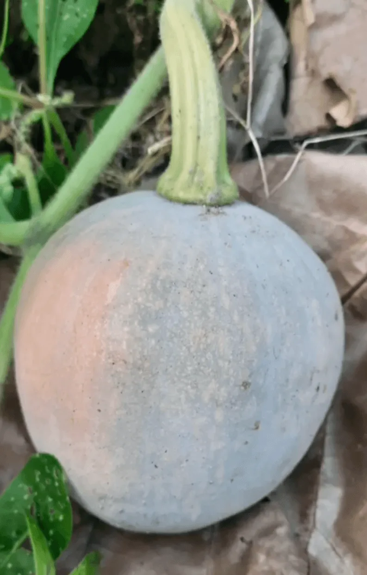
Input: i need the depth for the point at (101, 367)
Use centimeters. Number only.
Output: 43.6
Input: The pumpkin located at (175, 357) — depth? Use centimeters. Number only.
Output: 43.2
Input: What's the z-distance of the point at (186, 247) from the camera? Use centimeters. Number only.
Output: 44.6
